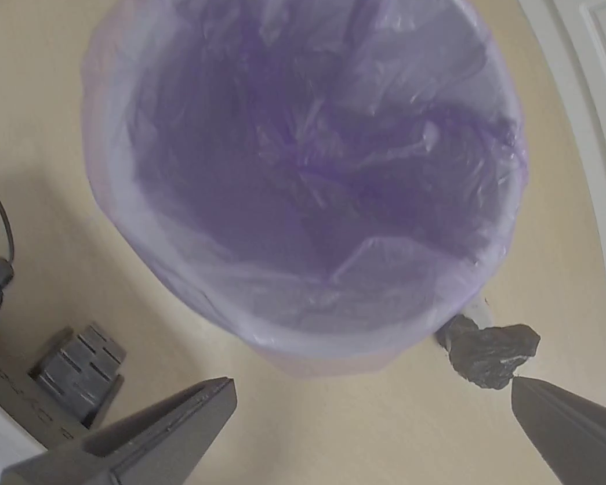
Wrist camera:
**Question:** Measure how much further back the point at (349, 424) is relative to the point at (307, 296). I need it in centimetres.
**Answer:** around 27 centimetres

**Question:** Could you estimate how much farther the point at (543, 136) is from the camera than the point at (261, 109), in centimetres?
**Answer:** around 23 centimetres

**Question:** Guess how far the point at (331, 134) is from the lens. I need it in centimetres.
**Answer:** around 26 centimetres

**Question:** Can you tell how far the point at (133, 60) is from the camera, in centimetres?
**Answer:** around 11 centimetres

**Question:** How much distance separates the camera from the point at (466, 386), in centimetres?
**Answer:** around 47 centimetres

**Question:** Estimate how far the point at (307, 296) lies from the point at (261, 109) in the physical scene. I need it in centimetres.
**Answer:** around 18 centimetres

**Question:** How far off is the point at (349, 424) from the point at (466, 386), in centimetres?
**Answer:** around 24 centimetres

